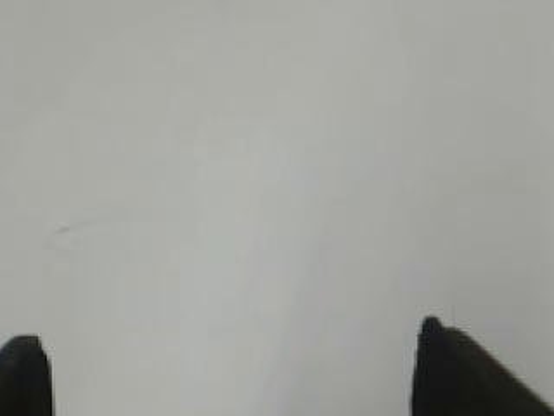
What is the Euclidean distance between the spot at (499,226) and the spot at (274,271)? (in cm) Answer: about 10.3 cm
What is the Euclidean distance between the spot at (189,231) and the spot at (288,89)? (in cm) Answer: about 9.4 cm
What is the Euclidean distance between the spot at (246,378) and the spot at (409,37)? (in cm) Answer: about 20.3 cm
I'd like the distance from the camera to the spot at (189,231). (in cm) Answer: about 38.7 cm
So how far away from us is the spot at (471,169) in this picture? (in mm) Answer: about 402 mm
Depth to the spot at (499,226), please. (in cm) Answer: about 38.5 cm
